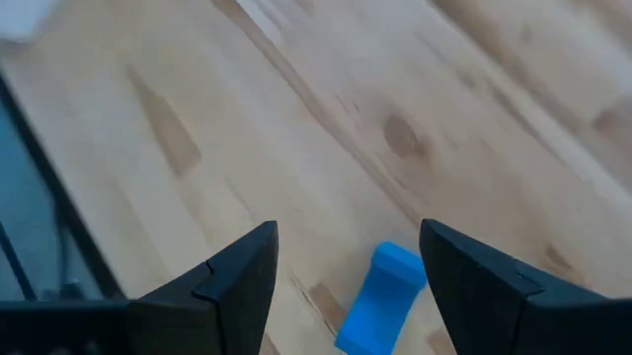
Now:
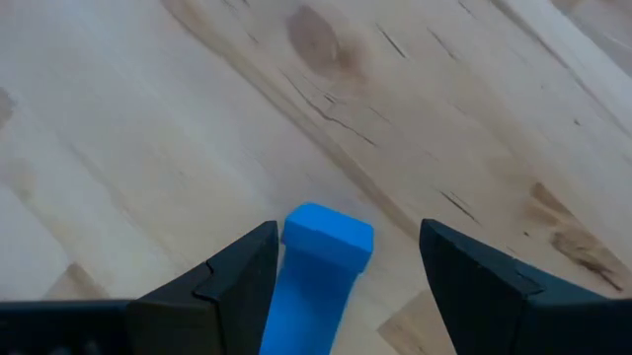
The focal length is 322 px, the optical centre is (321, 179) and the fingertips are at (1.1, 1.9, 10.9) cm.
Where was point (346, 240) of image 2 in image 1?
[408, 264]
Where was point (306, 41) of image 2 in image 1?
[395, 137]
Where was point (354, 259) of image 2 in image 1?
[415, 281]
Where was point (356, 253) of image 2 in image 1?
[416, 274]
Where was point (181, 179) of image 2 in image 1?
[299, 215]
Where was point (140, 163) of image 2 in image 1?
[274, 200]
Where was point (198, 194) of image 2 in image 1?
[310, 226]
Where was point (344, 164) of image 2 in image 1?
[412, 218]
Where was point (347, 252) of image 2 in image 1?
[411, 276]
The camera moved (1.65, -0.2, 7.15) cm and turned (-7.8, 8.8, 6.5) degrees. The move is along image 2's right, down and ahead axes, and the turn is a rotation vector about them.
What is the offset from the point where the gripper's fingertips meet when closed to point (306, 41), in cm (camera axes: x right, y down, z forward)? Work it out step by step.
Match in image 1: (395, 137)
Lens distortion: small
With the camera's turn undone = (395, 137) rotated by (7.8, -8.8, -6.5) degrees = (338, 87)
Shift in y = 87 − 41 = 46 px
Pixels from centre = 87 − 179 = -92 px
Depth = (focal length × move down − pixels from centre × move ahead) / shift = (322 × (-0.2) − (-92) × 7.15) / 46 = (-64.4 − (-657.8)) / 46 = 593.4 / 46 = 12.9 cm
Right of the camera = (x − centre x) × depth / focal length = (306 − 321) × 12.9 / 322 = -0.6 cm
Down from the camera = (y − centre y) × depth / focal length = (41 − 179) × 12.9 / 322 = -5.5 cm
Offset = (right, down, depth) − fingertips = (-0.6, -5.5, 12.9) − (1.1, 1.9, 10.9) = (-1.7, -7.4, 2.0) cm
Would the fingertips close on that exact spot? no
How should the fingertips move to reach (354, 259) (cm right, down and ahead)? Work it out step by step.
Match in image 1: (415, 281)
Lens distortion: small
With the camera's turn undone = (415, 281) rotated by (7.8, -8.8, -6.5) degrees = (369, 224)
Shift in y = 224 − 259 = -35 px
Pixels from centre = 224 − 179 = 45 px
Depth = (focal length × move down − pixels from centre × move ahead) / shift = (322 × (-0.2) − 45 × 7.15) / (-35) = (-64.4 − 321.75) / (-35) = -386.15 / (-35) = 11.0 cm
Right of the camera = (x − centre x) × depth / focal length = (354 − 321) × 11.0 / 322 = 1.1 cm
Down from the camera = (y − centre y) × depth / focal length = (259 − 179) × 11.0 / 322 = 2.7 cm
Offset = (right, down, depth) − fingertips = (1.1, 2.7, 11.0) − (1.1, 1.9, 10.9) = (0.0, 0.8, 0.1) cm
Would the fingertips close on that exact spot? yes
